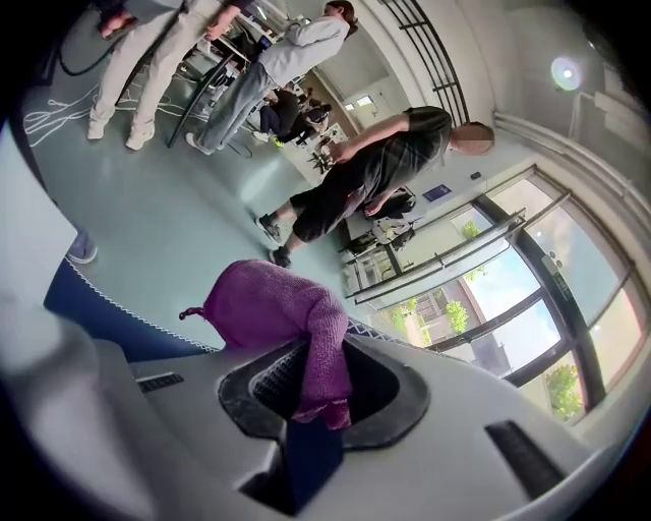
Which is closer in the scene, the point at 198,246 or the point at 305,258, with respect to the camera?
the point at 198,246

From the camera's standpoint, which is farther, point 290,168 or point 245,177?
point 290,168

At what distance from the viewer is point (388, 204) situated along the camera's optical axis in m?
2.45

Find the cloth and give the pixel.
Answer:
(270, 306)

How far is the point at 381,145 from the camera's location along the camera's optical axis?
0.65m

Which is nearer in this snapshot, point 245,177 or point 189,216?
point 189,216

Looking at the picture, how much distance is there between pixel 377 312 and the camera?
2.31 metres

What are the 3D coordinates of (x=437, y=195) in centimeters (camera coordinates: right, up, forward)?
(193.7, 108.7, 224.6)

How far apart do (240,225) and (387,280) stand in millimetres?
1631

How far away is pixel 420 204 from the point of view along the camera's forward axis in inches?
88.96

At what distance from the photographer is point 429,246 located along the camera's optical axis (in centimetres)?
224.5

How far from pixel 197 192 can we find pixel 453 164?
13.181ft

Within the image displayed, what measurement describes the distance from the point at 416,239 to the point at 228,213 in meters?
2.69

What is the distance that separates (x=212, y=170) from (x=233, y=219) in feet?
1.49

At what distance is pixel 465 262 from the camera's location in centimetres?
153.3

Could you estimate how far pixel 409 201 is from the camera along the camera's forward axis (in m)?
2.37

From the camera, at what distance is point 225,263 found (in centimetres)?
79.4

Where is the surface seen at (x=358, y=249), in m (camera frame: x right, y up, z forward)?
(0.520, 0.135, 2.513)
